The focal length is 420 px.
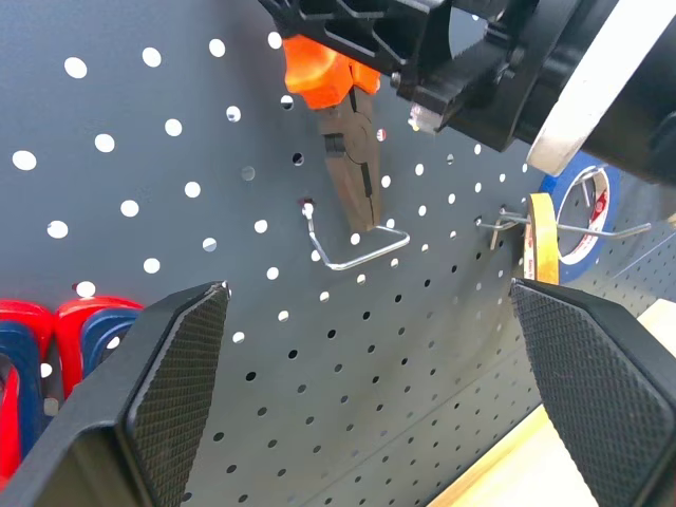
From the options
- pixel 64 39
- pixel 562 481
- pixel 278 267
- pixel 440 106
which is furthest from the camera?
pixel 562 481

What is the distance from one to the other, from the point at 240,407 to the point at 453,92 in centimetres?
17.1

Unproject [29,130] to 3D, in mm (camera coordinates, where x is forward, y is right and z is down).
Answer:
(127, -95, -39)

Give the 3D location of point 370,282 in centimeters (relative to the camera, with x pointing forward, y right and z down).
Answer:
(22.3, 1.7, 1.4)

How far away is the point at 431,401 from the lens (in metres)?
0.290

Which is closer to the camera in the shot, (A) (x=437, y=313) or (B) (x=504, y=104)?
(B) (x=504, y=104)

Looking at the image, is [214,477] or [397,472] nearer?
[214,477]

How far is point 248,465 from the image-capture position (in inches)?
8.50

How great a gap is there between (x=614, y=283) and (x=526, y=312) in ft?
1.267

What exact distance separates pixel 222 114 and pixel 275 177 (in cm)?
3.3

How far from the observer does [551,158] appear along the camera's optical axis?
0.332 ft

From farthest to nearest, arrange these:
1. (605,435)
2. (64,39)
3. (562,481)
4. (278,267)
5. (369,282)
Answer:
1. (562,481)
2. (369,282)
3. (278,267)
4. (64,39)
5. (605,435)

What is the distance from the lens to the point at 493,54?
9.8cm

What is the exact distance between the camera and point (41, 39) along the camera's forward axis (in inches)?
4.81

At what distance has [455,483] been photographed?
1.128 ft

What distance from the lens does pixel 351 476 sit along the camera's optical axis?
0.266 metres

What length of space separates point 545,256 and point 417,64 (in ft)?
0.490

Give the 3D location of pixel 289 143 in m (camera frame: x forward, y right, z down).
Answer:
(0.174, -0.020, -0.047)

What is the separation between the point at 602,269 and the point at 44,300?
426mm

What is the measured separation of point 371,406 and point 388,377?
0.020m

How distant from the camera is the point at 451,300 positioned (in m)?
0.268

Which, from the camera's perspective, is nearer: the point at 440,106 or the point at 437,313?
the point at 440,106

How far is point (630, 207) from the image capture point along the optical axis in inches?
14.88
